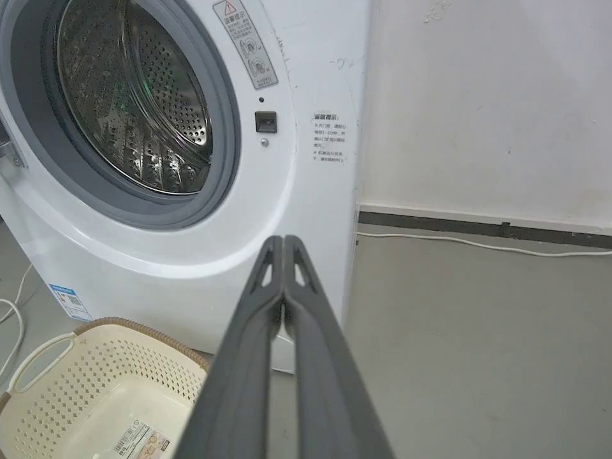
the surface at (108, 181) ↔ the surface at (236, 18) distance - 35.9 centimetres
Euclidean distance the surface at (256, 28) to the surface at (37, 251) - 57.3 centimetres
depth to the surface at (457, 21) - 65.2 centimetres
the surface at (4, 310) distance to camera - 71.8 centimetres
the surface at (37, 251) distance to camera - 53.0 centimetres
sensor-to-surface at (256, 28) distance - 27.0 centimetres
